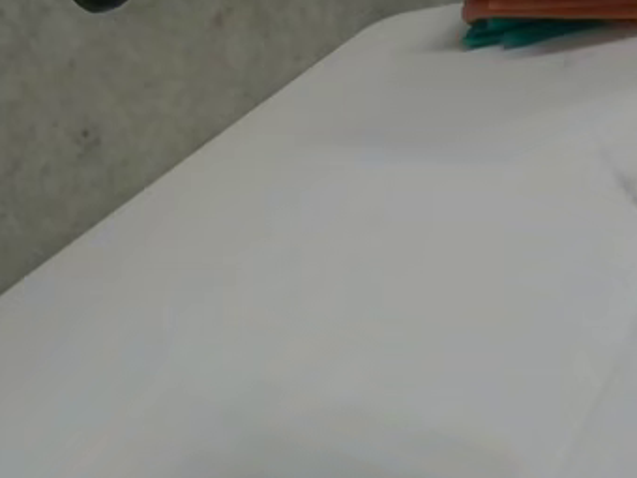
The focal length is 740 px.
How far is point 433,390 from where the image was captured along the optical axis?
1.069 ft

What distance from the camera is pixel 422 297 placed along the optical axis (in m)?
0.387

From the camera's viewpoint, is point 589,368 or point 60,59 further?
point 60,59

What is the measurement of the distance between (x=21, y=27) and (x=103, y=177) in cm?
15.5

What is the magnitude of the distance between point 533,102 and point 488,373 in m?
0.274

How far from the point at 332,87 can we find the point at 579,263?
47.6cm

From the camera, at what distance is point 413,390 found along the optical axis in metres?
0.332

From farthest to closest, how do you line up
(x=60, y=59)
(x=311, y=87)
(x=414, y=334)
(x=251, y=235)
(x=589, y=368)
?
(x=311, y=87) → (x=60, y=59) → (x=251, y=235) → (x=414, y=334) → (x=589, y=368)

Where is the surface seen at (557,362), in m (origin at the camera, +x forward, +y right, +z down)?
(0.306, 0.100, 0.052)

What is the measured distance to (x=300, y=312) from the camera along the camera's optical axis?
426 mm

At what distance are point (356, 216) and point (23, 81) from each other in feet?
1.179

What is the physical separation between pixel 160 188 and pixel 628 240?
0.494 metres

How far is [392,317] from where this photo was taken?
0.383m

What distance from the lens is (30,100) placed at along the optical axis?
0.675 m

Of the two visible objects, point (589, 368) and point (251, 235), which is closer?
point (589, 368)

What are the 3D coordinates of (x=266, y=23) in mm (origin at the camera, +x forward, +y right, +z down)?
(847, -60, -252)

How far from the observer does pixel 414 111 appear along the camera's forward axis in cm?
61.2

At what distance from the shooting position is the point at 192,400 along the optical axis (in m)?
0.402

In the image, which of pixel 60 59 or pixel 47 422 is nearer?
pixel 47 422

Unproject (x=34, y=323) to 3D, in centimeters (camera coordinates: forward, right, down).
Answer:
(57.9, -21.1, 6.2)

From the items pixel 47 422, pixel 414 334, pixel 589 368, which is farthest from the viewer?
pixel 47 422

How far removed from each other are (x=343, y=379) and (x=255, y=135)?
1.396 ft

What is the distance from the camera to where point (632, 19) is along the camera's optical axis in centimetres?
56.1
